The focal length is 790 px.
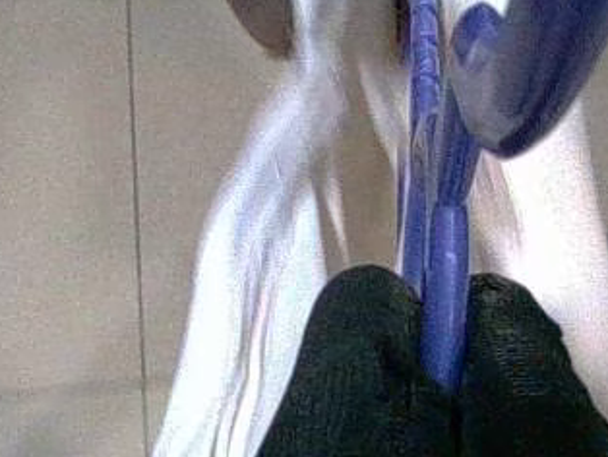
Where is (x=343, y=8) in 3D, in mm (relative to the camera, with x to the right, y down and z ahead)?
(9, -47, 167)

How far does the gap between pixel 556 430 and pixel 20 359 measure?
873mm

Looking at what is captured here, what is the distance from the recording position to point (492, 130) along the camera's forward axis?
73 mm

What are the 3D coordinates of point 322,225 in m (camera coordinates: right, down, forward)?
(0.004, -0.001, 0.154)

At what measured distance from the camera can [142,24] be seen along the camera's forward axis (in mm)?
1047

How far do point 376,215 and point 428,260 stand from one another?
0.221ft

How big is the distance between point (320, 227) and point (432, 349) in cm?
7.9

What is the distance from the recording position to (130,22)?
1047 millimetres

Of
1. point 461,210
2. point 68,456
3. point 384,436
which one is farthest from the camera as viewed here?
point 68,456

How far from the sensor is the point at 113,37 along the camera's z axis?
40.82 inches

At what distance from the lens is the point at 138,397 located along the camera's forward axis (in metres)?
0.85

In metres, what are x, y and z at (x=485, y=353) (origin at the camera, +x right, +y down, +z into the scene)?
(0.018, 0.012, 0.075)

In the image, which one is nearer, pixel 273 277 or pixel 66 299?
pixel 273 277

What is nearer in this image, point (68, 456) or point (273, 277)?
point (273, 277)

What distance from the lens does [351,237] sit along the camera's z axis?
15.3 cm

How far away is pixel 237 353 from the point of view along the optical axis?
6.01 inches

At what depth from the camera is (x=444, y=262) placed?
0.272 feet

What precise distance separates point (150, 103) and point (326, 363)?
964mm

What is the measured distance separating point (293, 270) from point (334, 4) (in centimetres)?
5.9

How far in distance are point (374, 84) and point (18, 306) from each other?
808mm

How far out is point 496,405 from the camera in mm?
68

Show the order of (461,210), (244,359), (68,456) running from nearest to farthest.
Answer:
(461,210) < (244,359) < (68,456)
